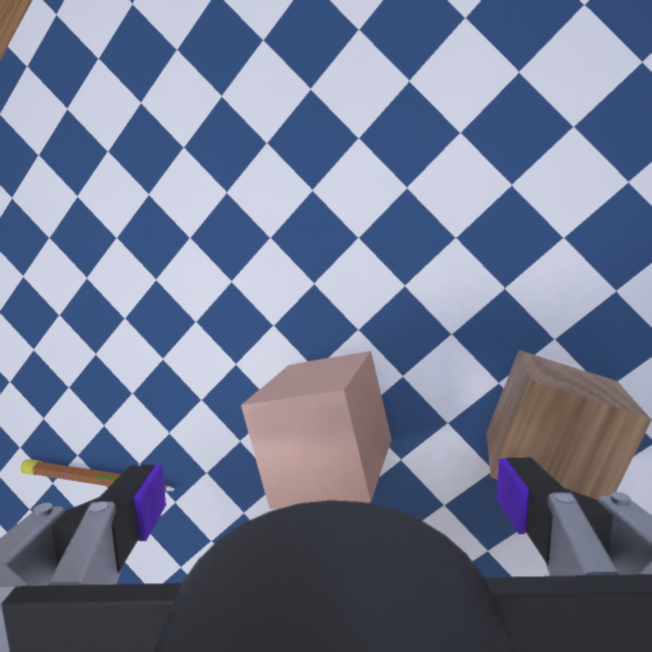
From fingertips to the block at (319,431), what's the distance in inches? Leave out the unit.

0.9

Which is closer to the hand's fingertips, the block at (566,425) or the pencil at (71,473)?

block

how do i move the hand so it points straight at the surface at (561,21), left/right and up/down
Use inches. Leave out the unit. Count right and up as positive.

[+3.3, +6.1]

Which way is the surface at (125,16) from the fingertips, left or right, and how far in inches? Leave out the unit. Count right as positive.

-3.6

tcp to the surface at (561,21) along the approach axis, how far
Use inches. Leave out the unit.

2.1

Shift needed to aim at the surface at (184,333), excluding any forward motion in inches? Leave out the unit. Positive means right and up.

[-2.9, +1.1]

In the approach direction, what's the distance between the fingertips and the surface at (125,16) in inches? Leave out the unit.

4.0

